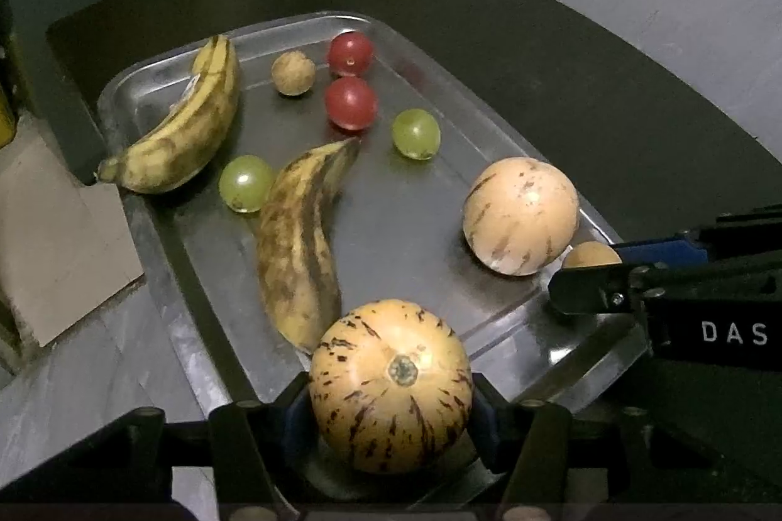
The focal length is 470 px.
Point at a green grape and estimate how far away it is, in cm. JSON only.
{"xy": [415, 134], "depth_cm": 23.9}
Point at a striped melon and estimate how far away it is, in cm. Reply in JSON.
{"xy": [390, 394], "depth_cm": 12.5}
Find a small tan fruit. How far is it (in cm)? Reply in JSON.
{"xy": [293, 72], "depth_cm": 25.2}
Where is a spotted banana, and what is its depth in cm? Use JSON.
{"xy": [301, 244], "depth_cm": 17.2}
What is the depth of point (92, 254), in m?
1.016
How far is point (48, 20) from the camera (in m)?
0.723
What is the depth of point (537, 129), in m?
0.292
